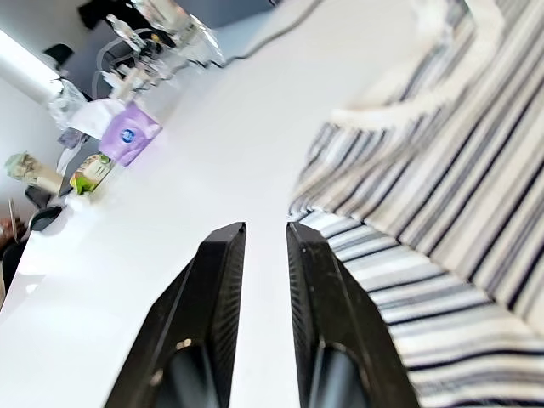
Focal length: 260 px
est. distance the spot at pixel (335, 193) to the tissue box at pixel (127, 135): 49 cm
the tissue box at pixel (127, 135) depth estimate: 51 cm
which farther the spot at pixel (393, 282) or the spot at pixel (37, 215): The spot at pixel (37, 215)
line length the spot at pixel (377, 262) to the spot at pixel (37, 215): 80 cm
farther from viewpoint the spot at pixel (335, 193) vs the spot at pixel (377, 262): The spot at pixel (335, 193)
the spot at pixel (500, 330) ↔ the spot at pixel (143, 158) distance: 55 cm
